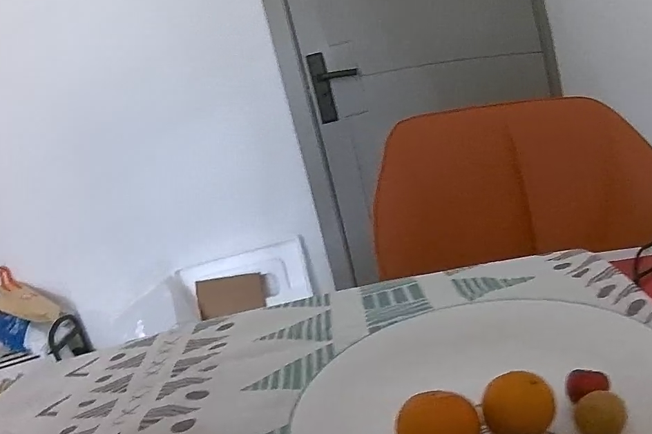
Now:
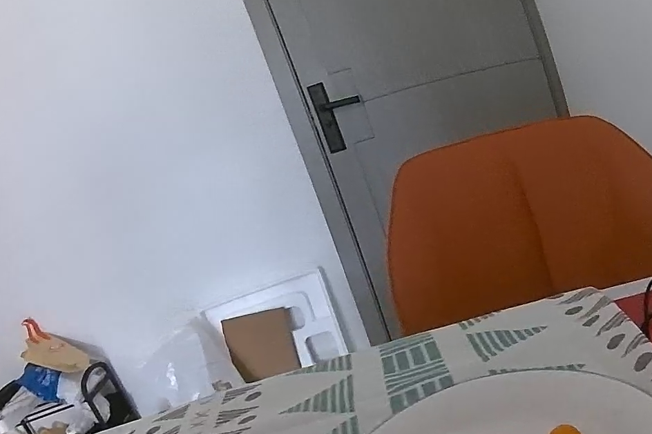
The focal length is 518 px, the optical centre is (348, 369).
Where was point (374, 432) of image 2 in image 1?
[353, 346]
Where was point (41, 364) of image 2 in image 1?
[10, 312]
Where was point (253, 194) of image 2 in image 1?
[240, 157]
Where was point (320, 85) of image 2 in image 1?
[319, 55]
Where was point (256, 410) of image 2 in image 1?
[227, 338]
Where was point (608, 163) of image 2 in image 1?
[603, 143]
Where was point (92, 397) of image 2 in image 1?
[58, 349]
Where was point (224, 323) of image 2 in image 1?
[198, 285]
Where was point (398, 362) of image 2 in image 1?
[379, 300]
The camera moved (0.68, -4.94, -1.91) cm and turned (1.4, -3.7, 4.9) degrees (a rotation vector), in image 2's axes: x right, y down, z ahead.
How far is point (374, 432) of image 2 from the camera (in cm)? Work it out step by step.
Match in image 1: (353, 346)
Lens distortion: small
Corrected for the turn = (353, 346) rotated by (-1.4, 3.7, -4.9) degrees = (385, 357)
Parallax in y = 357 − 432 = -75 px
Pixels from centre = 357 − 369 = -12 px
Depth = (focal length × move down − pixels from centre × move ahead) ÷ parallax = (518 × (-4.94) − (-12) × (-1.91)) ÷ (-75) = (-2558.92 − 22.92) ÷ (-75) = -2581.84 ÷ (-75) = 34.4 cm
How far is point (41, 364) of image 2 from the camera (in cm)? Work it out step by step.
Match in image 1: (10, 312)
Lens distortion: too large to triangulate
Depth by eye ≈ 172.9 cm
